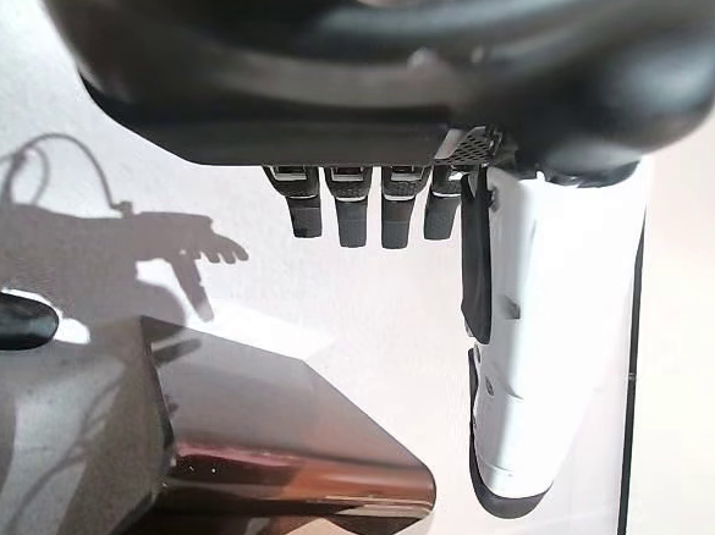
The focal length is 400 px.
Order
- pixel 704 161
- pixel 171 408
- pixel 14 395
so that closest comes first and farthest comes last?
pixel 171 408 → pixel 14 395 → pixel 704 161

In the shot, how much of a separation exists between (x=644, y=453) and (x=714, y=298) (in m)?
0.613

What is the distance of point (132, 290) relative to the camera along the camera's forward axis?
0.589 m

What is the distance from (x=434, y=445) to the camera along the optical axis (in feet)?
3.000

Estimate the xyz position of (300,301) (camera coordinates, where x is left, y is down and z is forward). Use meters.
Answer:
(0.108, 0.064, 0.739)

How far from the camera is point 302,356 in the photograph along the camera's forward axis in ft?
2.424

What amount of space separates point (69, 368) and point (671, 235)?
1810mm

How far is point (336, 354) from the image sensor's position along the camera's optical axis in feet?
2.559

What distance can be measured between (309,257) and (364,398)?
0.318 metres

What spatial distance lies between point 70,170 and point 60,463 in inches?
15.45

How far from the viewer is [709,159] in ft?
4.357

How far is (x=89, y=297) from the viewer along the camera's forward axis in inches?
22.08

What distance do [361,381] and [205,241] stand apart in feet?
1.341

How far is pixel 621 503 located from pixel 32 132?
2.014 meters

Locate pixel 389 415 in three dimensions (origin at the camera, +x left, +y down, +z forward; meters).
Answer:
(-0.069, 0.324, 0.847)

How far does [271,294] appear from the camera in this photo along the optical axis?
2.328 ft

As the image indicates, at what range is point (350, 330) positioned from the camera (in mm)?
799

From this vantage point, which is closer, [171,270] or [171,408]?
[171,408]

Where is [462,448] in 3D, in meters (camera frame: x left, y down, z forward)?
(-0.264, 0.458, 0.970)

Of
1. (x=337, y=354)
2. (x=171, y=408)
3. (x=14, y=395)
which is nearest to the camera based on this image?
(x=171, y=408)

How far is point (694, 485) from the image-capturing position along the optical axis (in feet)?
4.090

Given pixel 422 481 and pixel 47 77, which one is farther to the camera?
pixel 47 77

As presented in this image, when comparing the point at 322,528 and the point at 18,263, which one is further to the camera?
the point at 18,263
